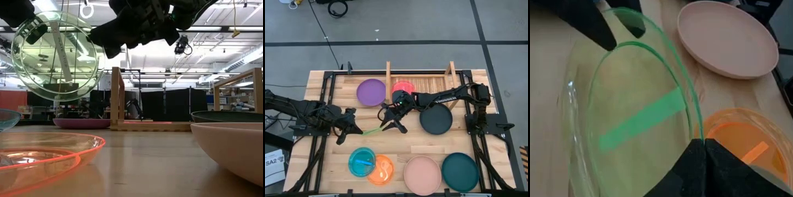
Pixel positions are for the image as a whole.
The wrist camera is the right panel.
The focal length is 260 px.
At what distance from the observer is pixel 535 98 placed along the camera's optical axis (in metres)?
0.328

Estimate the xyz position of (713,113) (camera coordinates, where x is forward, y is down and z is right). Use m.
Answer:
(0.375, 0.023, 0.078)

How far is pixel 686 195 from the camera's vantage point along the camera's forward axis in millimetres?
61

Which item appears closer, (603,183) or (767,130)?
(603,183)

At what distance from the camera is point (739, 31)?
1.677 feet

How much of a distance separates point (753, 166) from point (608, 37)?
266 mm

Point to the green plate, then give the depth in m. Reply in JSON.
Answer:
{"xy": [629, 114], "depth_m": 0.163}

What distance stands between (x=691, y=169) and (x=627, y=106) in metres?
0.095

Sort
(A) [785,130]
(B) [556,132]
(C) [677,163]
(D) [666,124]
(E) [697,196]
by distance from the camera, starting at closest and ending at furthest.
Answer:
(E) [697,196], (C) [677,163], (D) [666,124], (B) [556,132], (A) [785,130]

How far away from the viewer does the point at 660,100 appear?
0.152 meters

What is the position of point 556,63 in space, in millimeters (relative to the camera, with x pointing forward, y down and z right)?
(367, -48, -143)

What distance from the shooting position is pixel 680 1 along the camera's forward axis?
53.1 cm

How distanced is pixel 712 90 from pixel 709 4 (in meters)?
0.205

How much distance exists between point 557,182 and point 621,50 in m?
0.181

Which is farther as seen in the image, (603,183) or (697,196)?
(603,183)

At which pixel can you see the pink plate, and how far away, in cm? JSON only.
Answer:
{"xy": [727, 37], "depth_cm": 49.2}

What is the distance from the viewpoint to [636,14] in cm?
15.9

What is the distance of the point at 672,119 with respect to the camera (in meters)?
0.146

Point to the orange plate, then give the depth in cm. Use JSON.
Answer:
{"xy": [753, 146], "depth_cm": 36.0}

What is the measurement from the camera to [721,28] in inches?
19.85
